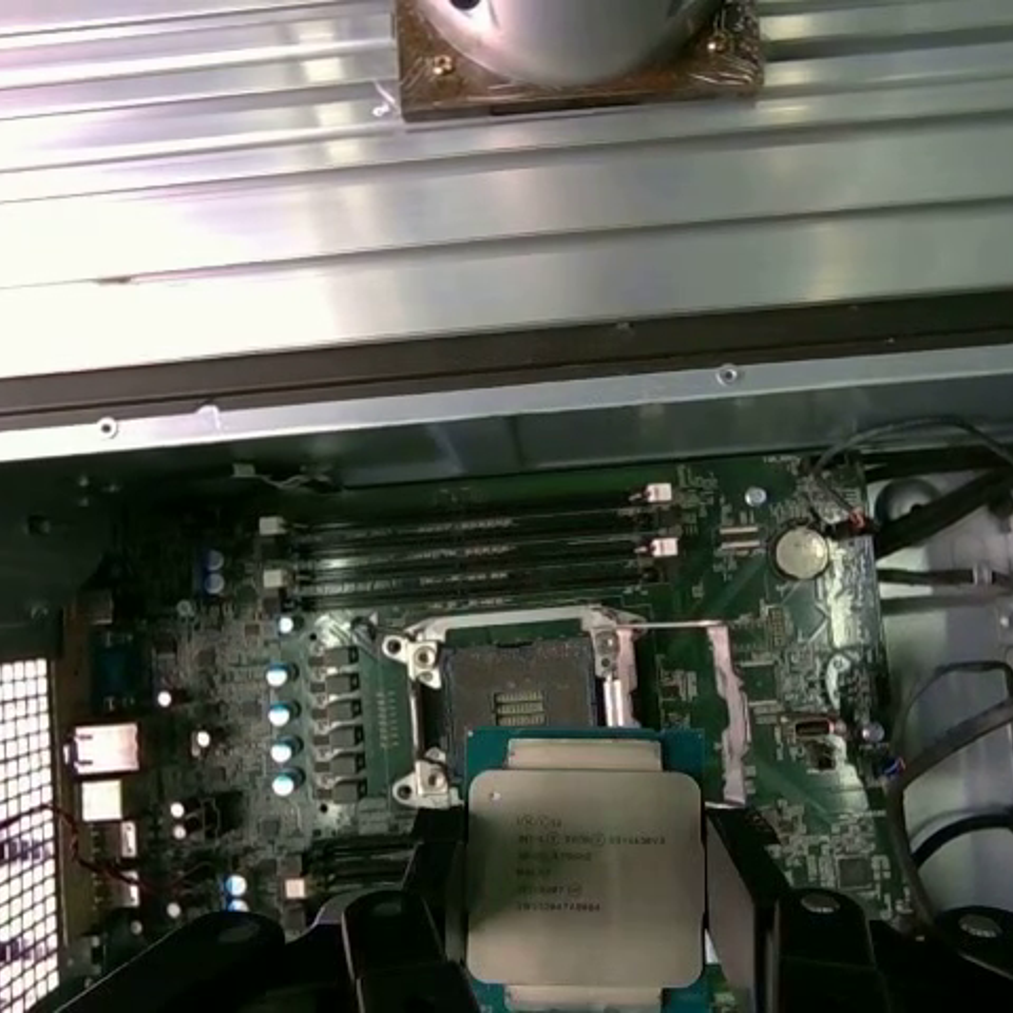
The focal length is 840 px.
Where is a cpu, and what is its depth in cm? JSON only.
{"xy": [583, 876], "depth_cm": 14.6}
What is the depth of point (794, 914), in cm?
10.4
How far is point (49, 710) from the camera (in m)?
0.29
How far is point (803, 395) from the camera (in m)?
0.19
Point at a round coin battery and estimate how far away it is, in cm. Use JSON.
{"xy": [800, 551], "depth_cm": 32.1}
